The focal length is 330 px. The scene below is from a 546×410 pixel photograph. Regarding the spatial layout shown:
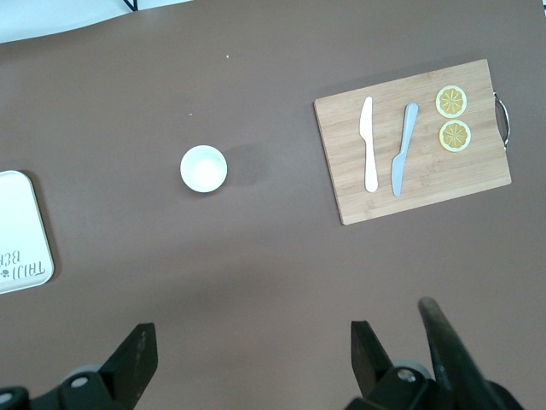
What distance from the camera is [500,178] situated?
2.027 ft

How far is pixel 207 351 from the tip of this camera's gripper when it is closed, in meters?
0.54

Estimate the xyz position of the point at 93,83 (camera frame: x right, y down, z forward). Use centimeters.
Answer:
(-33.8, -22.9, 60.8)

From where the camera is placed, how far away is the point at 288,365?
639 millimetres

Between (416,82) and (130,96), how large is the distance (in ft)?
1.74

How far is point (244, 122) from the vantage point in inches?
24.23

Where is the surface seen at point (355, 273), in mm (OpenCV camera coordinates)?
(154, 129, 632)

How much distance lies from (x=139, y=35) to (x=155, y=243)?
0.39 metres

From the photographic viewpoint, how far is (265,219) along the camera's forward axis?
625 mm

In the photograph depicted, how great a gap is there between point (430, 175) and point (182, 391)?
0.63m

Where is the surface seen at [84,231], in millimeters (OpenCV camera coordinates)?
(-363, 47, 622)

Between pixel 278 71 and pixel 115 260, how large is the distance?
0.47 meters

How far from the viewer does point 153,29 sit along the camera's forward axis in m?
0.60

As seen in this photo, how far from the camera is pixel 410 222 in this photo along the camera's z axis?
628 mm

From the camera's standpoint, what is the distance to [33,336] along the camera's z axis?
63.1 centimetres

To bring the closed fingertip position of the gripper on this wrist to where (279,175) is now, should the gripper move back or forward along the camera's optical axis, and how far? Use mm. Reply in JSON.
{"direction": "forward", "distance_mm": 457}

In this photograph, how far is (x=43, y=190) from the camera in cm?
61.7

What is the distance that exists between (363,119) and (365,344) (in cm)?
53.6

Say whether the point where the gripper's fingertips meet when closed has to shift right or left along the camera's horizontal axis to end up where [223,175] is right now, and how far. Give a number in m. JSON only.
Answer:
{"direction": "left", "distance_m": 0.075}

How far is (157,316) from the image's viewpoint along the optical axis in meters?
0.63

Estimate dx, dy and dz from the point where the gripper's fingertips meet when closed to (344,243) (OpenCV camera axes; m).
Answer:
(0.142, 0.012, 0.465)

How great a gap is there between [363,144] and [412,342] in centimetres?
39.6
